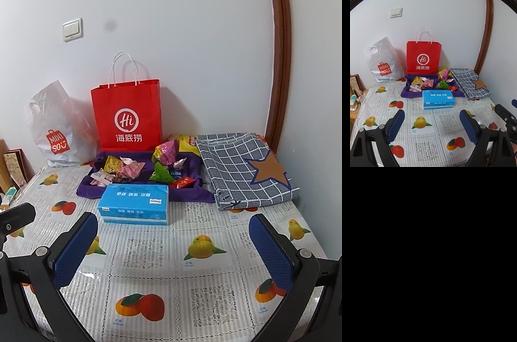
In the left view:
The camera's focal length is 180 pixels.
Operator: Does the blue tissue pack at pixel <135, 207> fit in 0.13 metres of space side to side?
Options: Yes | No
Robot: Yes
